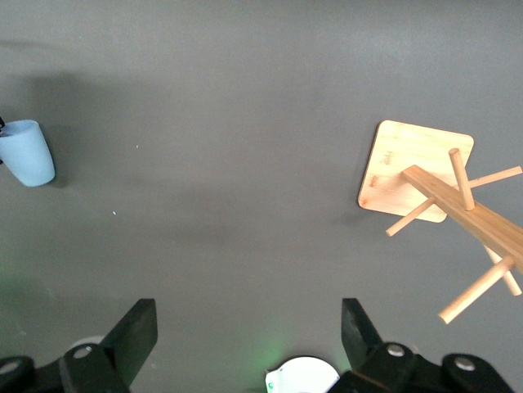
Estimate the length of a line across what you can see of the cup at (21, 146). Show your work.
Actual size ≈ 12.5 cm
Edges: (13, 121), (35, 186)
Apparent size = sqrt((35 - 13)^2 + (186 - 121)^2) = 69 px
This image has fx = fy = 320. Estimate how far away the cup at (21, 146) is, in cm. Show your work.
Distance = focal length * actual size / apparent size = 320 * 12.5 / 69 = 58.0 cm
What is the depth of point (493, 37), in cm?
48.5
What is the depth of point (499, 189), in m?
0.552
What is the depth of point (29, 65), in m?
0.570
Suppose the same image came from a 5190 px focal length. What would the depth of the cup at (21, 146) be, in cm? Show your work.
Distance = focal length * actual size / apparent size = 5190 * 12.5 / 69 = 940.2 cm
